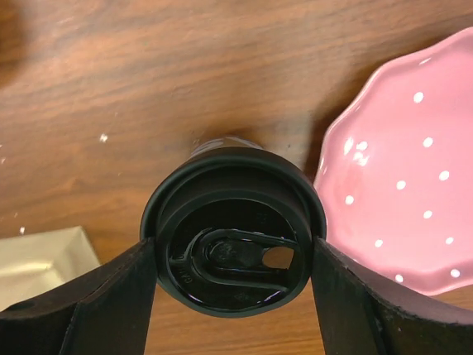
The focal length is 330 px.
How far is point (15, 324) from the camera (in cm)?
5.2
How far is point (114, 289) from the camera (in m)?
0.093
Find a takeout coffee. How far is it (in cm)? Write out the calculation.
Position in the image: (229, 217)
Edges: (155, 191), (311, 270)
Size in pixels = √((311 - 155)² + (270 - 191)²) = 175 px
True size ≈ 7.6 cm
Depth = focal length · true size / size in pixels = 330 · 7.6 / 175 = 14.3 cm
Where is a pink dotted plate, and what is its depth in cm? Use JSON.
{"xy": [413, 174], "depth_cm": 24.0}
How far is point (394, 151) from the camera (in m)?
0.232
